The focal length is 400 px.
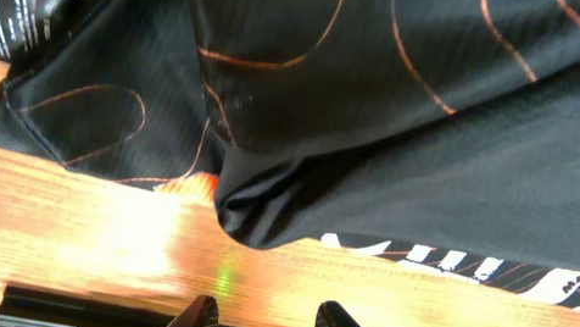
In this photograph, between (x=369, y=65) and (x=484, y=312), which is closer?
(x=369, y=65)

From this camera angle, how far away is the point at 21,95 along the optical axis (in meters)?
0.100

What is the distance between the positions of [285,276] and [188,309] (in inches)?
5.84

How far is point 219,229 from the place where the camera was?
18.5 centimetres

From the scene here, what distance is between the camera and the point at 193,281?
0.234m

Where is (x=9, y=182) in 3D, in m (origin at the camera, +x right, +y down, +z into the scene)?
(-0.119, 0.008, 0.161)

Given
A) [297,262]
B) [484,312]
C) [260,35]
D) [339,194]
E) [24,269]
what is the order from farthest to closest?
1. [484,312]
2. [24,269]
3. [297,262]
4. [339,194]
5. [260,35]

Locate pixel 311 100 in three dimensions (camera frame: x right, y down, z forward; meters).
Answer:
(0.006, -0.018, 0.114)

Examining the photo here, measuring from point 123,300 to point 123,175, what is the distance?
170 millimetres

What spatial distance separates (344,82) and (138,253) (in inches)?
6.05

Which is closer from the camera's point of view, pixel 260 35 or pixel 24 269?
pixel 260 35

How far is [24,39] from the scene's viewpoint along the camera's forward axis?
0.106m

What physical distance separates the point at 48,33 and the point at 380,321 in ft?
0.859

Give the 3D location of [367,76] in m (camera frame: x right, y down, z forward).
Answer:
(0.021, -0.024, 0.110)

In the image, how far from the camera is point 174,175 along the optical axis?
0.459 ft

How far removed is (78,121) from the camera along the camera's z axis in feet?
0.371

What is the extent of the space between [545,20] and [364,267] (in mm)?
145

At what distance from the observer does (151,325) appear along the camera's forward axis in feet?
0.915

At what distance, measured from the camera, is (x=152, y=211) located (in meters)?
0.175

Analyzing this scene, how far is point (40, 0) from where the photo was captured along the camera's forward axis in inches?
3.85

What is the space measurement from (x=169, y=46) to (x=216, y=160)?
44mm

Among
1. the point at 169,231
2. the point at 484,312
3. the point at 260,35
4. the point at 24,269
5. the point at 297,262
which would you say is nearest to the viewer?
the point at 260,35

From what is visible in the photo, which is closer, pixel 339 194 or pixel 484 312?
pixel 339 194
